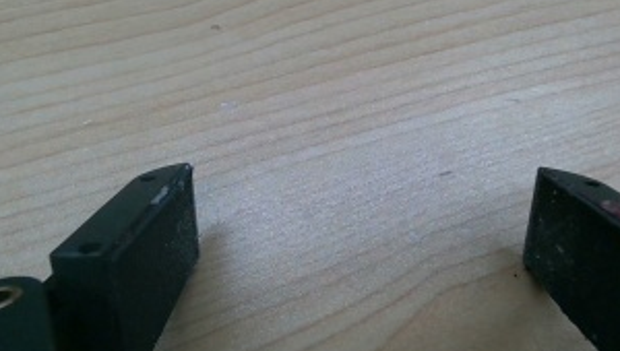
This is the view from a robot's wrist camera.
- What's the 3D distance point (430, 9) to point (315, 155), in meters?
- Roughly 0.07 meters.
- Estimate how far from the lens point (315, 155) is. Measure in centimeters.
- Its depth is about 12 centimeters.
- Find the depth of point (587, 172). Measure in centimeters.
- Roughly 12 centimeters from the viewpoint.
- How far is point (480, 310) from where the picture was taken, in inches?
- Looks like 4 inches.
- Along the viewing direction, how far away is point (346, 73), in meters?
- Roughly 0.13 meters.
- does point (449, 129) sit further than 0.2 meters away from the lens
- Nope.
